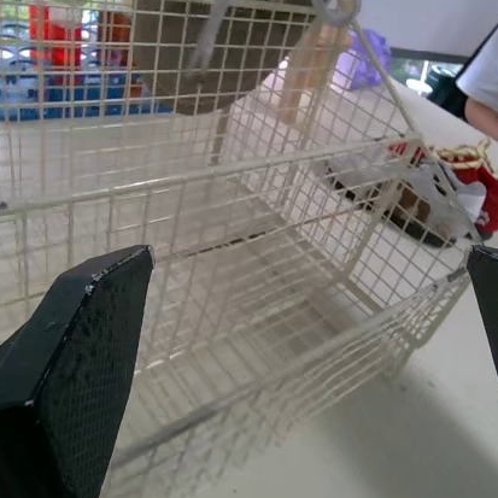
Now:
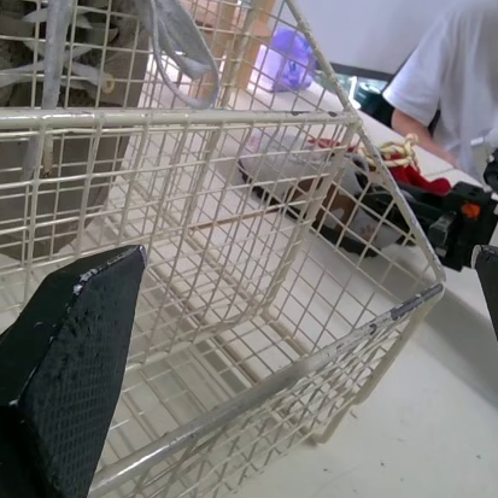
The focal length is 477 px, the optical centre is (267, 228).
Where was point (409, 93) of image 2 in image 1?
[483, 82]
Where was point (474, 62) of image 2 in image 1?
out of view
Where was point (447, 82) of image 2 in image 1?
out of view
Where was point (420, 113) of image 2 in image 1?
[494, 102]
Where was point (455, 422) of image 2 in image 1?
out of view
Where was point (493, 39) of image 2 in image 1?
out of view
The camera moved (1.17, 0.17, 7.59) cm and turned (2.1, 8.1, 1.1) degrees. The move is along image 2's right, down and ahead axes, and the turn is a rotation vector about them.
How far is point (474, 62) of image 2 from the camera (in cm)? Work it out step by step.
Match in image 1: out of view, so can't triangulate
Depth ≈ 93.4 cm
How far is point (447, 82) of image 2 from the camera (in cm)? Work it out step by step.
Match in image 1: out of view, so can't triangulate
Depth ≈ 99.3 cm
